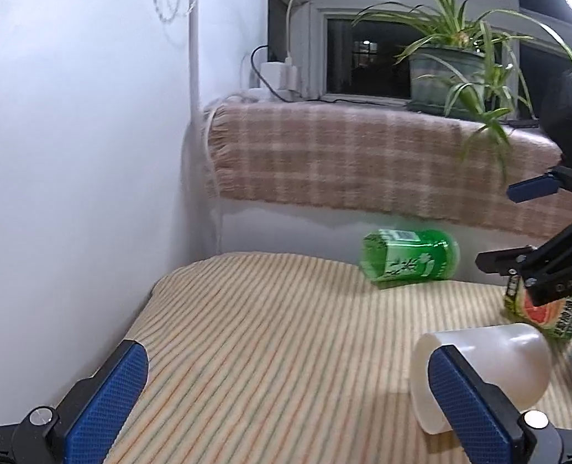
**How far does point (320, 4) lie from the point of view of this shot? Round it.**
Maybe 0.97 metres.

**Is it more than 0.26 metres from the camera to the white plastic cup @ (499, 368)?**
Nope

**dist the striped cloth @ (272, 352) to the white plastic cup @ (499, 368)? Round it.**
That's roughly 0.19 metres.

